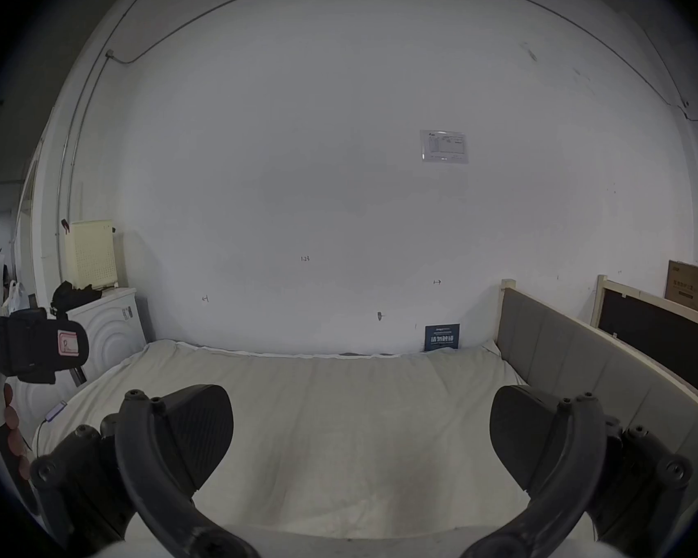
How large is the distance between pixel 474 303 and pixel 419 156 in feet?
2.44

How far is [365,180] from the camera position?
97.2 centimetres

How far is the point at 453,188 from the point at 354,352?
3.011 feet

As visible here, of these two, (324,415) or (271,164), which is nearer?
(324,415)

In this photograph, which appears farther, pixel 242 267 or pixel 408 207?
pixel 242 267

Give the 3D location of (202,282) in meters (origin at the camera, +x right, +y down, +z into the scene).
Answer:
(-0.830, 0.023, 1.155)

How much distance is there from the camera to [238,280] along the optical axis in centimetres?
112.5

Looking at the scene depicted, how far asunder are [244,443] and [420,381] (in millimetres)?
646

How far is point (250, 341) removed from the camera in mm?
1180

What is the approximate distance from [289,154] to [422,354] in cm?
112.9

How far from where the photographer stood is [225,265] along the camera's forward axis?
1.12m

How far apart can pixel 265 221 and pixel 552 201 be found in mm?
1496

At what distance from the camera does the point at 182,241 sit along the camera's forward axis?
1124 millimetres

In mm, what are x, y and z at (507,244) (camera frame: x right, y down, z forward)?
(771, -170, 951)

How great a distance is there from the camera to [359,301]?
3.543ft

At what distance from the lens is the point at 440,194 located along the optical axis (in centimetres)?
94.9

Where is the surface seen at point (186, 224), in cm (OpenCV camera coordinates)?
(-92.9, -30.6, 110.0)

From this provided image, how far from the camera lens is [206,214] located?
1.07m

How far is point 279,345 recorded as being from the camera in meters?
1.16

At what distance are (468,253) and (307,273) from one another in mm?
761
